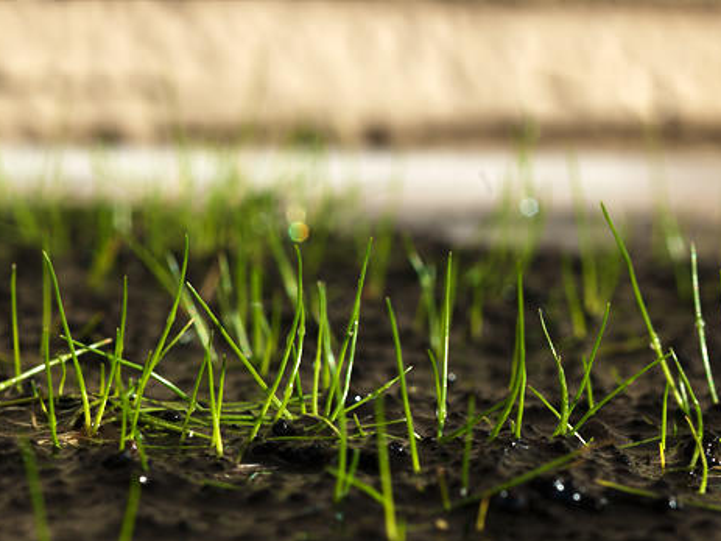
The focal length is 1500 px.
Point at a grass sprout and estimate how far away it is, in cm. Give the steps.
Position in the image: (404, 390)
Opposite edges: (386, 297), (416, 473)
Apparent size = √((416 - 386)² + (473 - 297)²) = 179 px
Actual size ≈ 3.0 cm
Depth = focal length · actual size / apparent size = 1500 · 3.0 / 179 = 25.1 cm
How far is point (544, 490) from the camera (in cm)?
24.9
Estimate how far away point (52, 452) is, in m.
0.263
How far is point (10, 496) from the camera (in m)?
0.247
